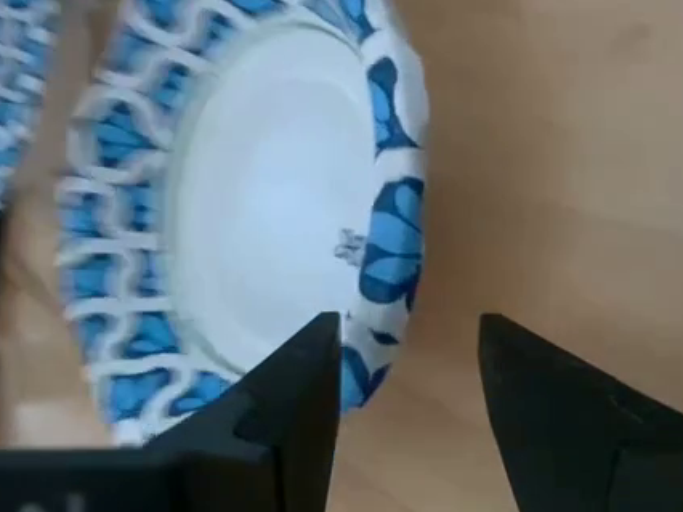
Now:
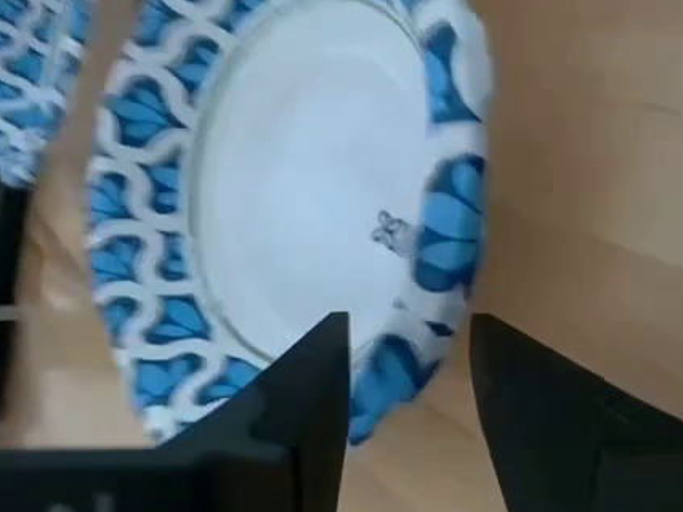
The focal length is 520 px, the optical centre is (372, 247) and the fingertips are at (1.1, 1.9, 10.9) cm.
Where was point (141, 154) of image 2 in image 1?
[116, 174]
